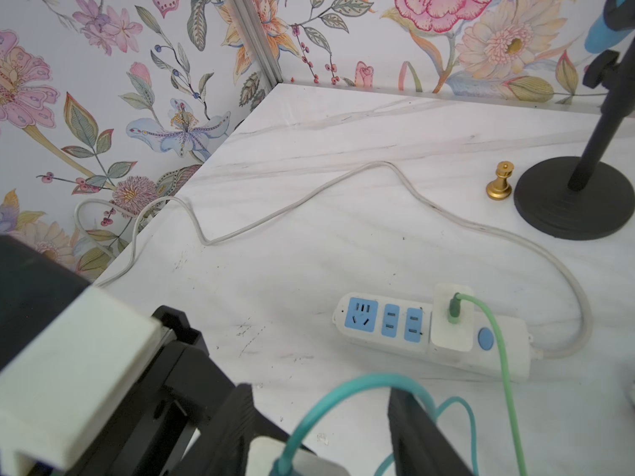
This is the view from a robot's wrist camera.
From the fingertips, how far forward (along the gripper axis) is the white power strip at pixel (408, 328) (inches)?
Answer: 6.6 inches
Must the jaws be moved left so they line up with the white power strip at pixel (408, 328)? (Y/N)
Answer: N
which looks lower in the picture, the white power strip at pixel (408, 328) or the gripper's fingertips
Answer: the gripper's fingertips
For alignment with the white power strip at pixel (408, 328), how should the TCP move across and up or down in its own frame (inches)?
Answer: right: 3.5 inches, down: 4.8 inches
